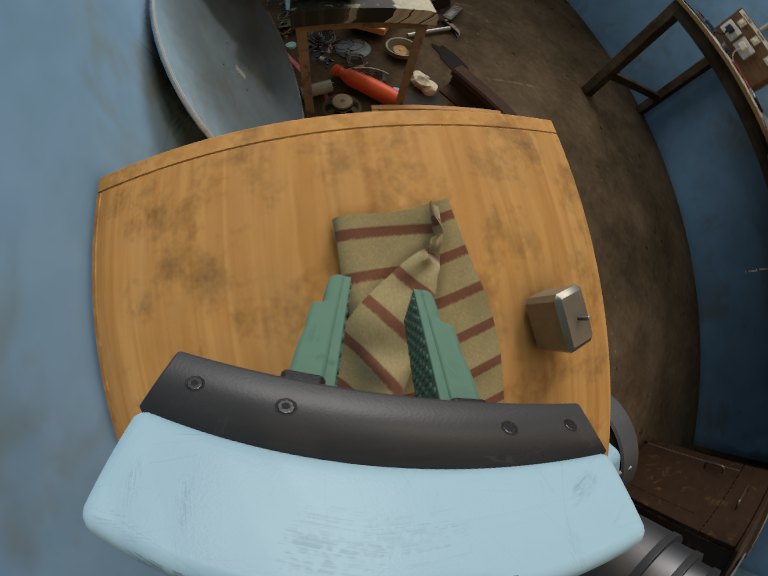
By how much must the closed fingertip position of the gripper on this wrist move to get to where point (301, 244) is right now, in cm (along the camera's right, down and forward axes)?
(-5.6, -3.7, 5.4)

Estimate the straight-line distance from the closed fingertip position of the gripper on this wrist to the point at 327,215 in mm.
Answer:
91

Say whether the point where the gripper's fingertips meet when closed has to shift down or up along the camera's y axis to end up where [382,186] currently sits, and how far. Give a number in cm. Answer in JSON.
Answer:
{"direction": "up", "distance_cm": 8.3}

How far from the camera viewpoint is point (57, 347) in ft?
0.420

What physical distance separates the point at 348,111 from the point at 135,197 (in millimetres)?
793

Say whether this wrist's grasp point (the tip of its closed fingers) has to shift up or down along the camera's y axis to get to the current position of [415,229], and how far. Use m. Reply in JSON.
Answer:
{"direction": "up", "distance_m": 0.049}

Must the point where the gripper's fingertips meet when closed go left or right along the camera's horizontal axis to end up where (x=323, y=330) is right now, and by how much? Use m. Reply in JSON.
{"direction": "left", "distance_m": 0.018}

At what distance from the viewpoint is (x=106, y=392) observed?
6.69 inches

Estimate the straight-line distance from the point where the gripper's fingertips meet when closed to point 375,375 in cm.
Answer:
6.2

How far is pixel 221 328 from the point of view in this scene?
193 millimetres

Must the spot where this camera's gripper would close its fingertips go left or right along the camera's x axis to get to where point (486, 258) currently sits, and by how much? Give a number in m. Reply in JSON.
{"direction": "right", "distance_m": 0.083}

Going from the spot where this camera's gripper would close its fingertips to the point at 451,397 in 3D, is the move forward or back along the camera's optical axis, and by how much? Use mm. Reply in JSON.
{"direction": "back", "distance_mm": 68}

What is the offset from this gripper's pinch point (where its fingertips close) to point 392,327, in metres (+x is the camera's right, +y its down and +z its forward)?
(0.008, 0.020, 0.040)

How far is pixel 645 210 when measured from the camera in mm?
992

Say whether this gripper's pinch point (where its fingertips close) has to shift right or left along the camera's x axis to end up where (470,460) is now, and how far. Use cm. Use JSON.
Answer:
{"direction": "right", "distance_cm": 2.0}

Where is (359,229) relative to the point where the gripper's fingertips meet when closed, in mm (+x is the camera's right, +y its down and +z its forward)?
(-14, -46, 53)

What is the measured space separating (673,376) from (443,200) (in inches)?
63.97

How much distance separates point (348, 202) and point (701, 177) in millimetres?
1886

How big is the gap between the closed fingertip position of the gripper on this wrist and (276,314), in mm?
87

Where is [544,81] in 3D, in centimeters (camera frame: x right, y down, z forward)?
(71.2, -91.6, 98.0)
